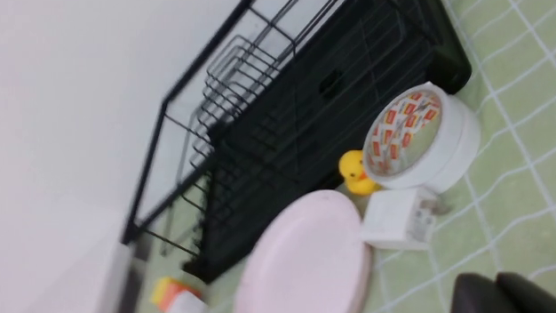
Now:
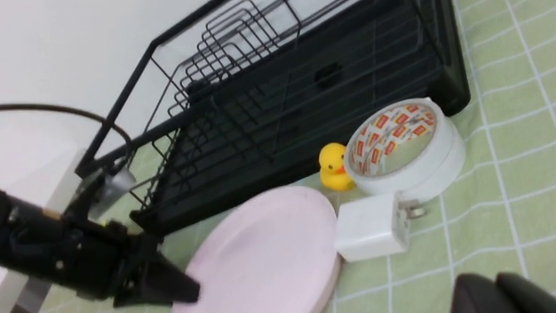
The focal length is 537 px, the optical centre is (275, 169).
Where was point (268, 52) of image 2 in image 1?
[270, 78]
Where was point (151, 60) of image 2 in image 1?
[166, 117]
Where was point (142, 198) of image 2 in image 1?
[190, 249]
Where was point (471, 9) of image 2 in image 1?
out of view
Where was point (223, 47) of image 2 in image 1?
[228, 86]
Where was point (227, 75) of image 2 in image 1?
[239, 110]
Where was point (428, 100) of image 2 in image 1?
[429, 85]
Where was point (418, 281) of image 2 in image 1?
[465, 267]
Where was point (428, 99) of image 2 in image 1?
[428, 83]
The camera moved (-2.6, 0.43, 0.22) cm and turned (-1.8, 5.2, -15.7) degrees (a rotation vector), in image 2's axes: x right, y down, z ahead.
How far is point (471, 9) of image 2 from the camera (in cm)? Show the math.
Same point in image 1: out of view, so can't triangulate
Depth ≈ 54.3 cm
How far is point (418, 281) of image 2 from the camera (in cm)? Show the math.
Same point in image 1: (465, 267)
Lens distortion: small
Corrected for the turn = (465, 267) rotated by (1.8, -5.2, 15.7) degrees = (381, 287)
Disparity in x = 381 - 418 = -37 px
Pixels from centre = 381 - 275 = 106 px
Depth = (focal length · move right - pixels from centre · move ahead) / disparity = (537 · (-2.6) - 106 · 0.22) / (-37) = (-1396.2 - 23.32) / (-37) = -1419.52 / (-37) = 38.4 cm
